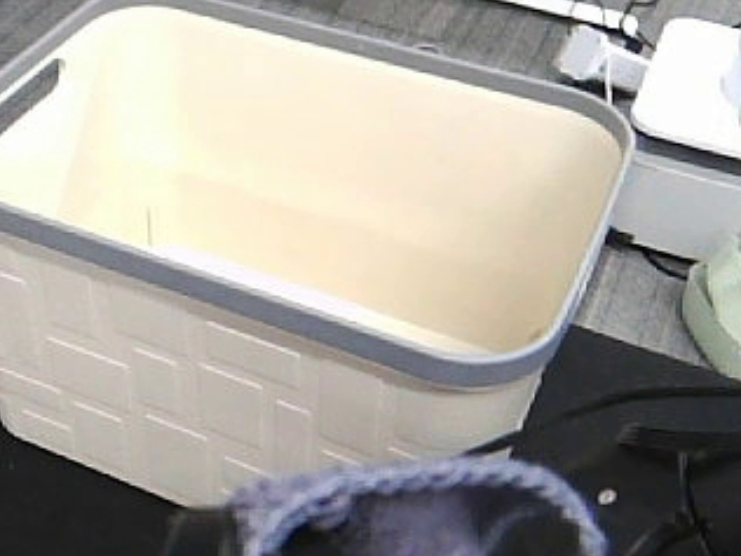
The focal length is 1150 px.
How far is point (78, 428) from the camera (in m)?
0.71
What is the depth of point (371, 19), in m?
2.64
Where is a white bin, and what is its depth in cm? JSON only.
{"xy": [256, 242], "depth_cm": 84.4}
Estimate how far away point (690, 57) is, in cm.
190.1
